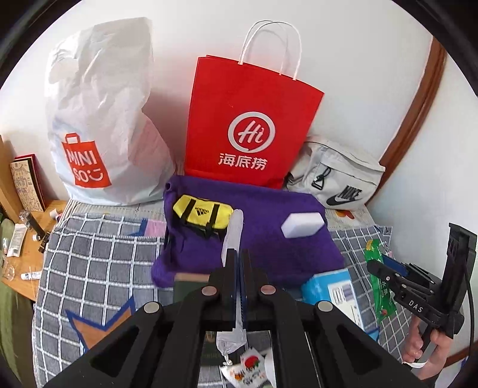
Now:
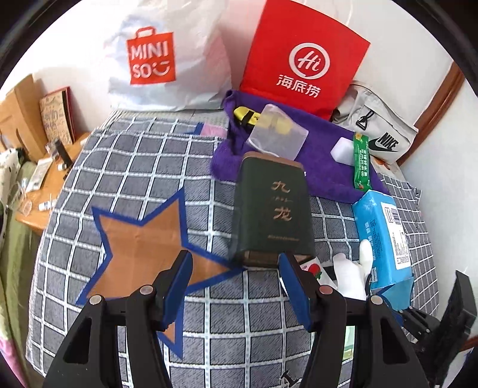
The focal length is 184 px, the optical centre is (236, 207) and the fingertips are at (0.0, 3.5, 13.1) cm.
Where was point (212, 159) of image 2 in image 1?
[153, 270]
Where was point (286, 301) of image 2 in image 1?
[227, 383]
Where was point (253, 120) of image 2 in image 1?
[192, 215]
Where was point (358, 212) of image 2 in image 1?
[305, 293]
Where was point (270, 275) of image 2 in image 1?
[212, 368]
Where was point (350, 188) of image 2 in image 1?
[295, 274]
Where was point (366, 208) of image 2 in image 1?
[312, 293]
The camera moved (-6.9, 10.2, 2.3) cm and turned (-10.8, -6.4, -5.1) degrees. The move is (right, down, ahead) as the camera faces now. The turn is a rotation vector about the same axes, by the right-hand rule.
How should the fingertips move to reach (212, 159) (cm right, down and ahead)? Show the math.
In image 1: (153, 270)
Lens distortion: too large to triangulate
Depth by eye ≈ 23.3 cm
Right of the camera ≈ -3.0 cm
Down from the camera ≈ -6.3 cm
From the fingertips = (right, down, depth) - fingertips = (-3.0, -6.3, 23.3) - (0.0, 3.5, 13.1) = (-3.0, -9.8, 10.2) cm
Between the fingers? no
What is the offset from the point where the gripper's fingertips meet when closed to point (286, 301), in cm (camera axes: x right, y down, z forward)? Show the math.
In image 1: (227, 383)
Lens distortion: too large to triangulate
Depth by eye ≈ 19.1 cm
Right of the camera ≈ 5.9 cm
Down from the camera ≈ 11.1 cm
From the fingertips = (right, down, depth) - fingertips = (5.9, 11.1, 19.1) - (0.0, 3.5, 13.1) = (5.9, 7.6, 6.0) cm
Between the fingers? no
